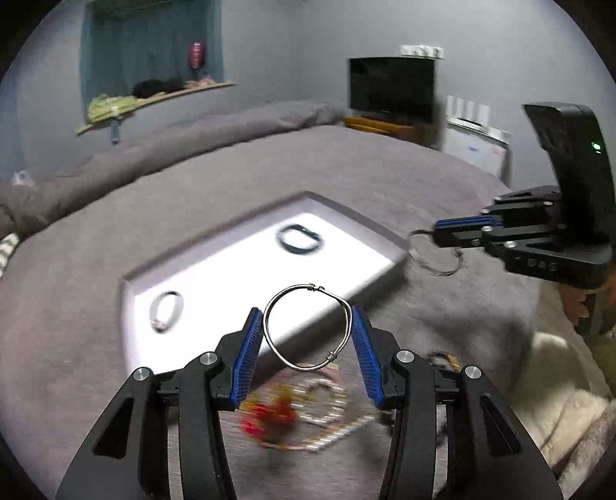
Report the depth value at the surface at (345, 248).
A: 13.5cm
B: 59.8cm
C: 28.5cm
D: 6.5cm
C
Find the distance between the surface at (345, 248) and the surface at (268, 95).
A: 257.4cm
B: 135.7cm
A
Compare the surface at (268, 95) with the surface at (187, 352): which one is closer to the camera?
A: the surface at (268, 95)
B: the surface at (187, 352)
B
Estimate depth: the surface at (142, 321).
A: 11.3cm
B: 21.4cm
B
